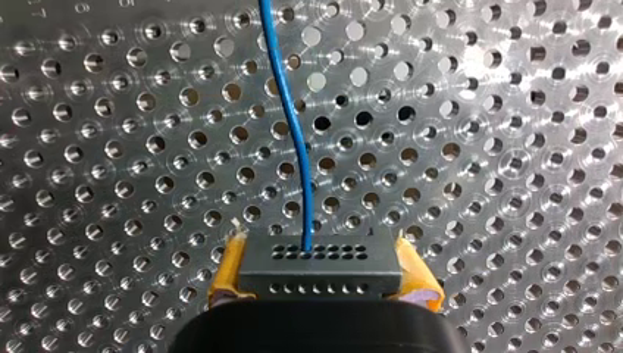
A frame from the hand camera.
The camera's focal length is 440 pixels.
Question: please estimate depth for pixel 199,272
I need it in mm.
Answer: Approximately 231 millimetres.

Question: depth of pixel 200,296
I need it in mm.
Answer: Close to 235 millimetres.

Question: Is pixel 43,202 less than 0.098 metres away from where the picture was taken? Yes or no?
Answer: no

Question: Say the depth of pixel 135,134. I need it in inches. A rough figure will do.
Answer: Close to 8 inches.

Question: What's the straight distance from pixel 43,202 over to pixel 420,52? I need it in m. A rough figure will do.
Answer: About 0.20 metres, straight-line.

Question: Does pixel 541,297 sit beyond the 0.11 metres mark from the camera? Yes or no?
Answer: yes

